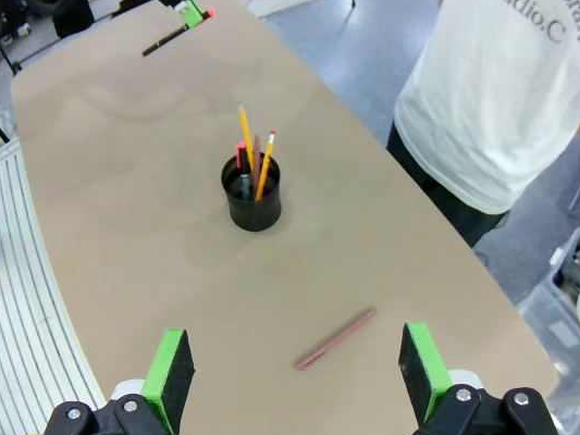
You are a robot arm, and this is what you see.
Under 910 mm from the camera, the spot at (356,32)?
Nope

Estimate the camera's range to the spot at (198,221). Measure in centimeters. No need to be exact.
About 62 cm

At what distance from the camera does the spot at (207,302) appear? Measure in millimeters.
About 559 mm

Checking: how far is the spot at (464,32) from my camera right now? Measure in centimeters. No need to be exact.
About 55 cm

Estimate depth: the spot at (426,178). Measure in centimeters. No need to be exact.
About 85 cm

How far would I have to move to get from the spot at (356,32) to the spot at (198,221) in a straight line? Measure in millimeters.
About 2036 mm

